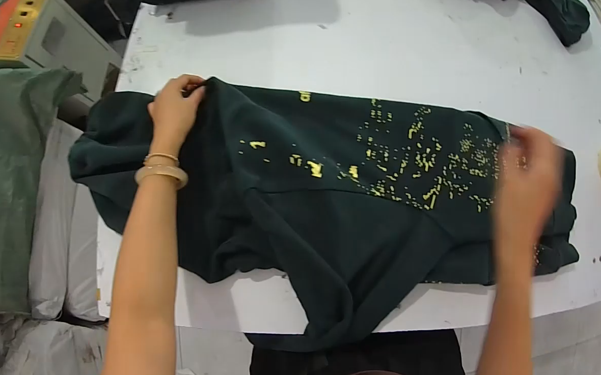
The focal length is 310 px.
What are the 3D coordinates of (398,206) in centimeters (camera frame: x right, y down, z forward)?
(12.6, 2.2, 38.5)

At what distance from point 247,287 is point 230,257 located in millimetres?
55

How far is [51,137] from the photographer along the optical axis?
84.7 cm

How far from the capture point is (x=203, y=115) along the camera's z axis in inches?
17.25

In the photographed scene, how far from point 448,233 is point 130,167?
0.47 meters

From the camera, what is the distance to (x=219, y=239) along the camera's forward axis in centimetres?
40.2

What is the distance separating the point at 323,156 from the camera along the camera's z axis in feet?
1.32

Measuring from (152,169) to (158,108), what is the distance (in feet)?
0.34

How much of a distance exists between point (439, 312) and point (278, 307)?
0.23 metres

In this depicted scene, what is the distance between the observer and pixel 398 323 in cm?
38.8

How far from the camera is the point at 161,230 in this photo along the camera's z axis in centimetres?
33.2

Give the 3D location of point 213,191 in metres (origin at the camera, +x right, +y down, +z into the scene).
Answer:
(-0.117, 0.005, 0.411)

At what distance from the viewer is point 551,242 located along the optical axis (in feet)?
1.19

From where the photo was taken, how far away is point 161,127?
15.33 inches

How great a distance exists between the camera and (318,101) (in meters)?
0.44

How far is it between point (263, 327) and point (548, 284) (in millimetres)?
478

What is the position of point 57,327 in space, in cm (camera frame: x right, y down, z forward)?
(-76.7, 41.9, 68.7)

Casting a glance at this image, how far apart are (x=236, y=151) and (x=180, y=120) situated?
0.309ft
